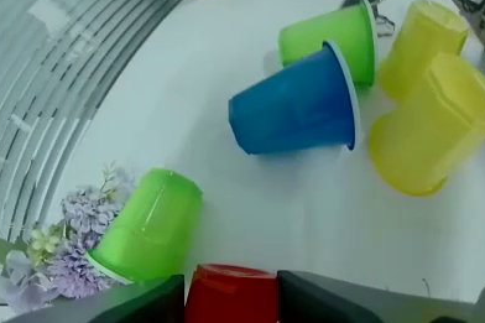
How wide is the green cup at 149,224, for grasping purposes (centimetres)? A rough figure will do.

5 cm.

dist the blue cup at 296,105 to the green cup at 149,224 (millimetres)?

110 mm.

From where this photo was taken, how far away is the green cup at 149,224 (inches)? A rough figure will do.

4 in.

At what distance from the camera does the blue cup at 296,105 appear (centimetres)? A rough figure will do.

10 cm.

